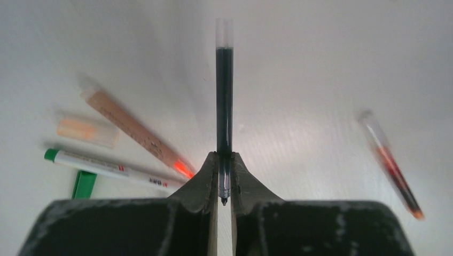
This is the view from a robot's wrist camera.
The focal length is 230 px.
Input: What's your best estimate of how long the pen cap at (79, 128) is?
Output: Around 0.041 meters.
